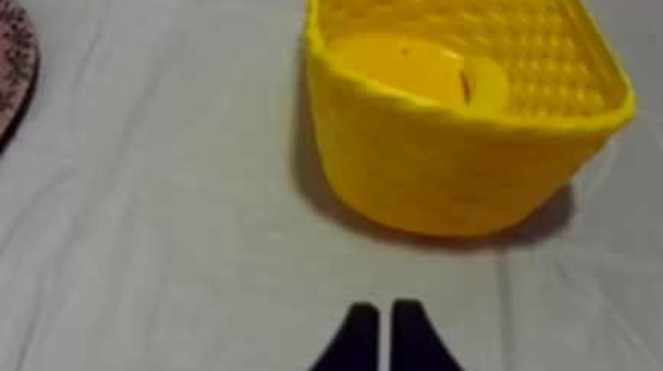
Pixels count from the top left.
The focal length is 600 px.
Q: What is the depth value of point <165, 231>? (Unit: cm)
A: Maybe 30.9 cm.
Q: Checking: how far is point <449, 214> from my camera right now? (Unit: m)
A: The camera is 0.303 m from point <449, 214>.
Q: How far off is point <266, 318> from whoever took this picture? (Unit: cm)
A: Approximately 28.5 cm.
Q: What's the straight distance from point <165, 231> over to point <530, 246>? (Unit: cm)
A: About 21.0 cm.
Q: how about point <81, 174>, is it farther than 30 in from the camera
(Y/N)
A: N
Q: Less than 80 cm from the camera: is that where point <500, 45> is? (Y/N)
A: Y
